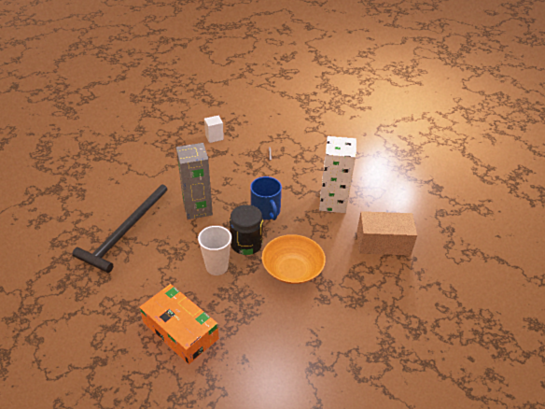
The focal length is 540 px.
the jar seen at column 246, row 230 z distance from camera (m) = 1.3
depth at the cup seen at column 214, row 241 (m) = 1.3
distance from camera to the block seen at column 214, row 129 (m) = 1.7
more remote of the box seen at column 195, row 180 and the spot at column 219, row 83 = spot at column 219, row 83
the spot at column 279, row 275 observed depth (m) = 1.3
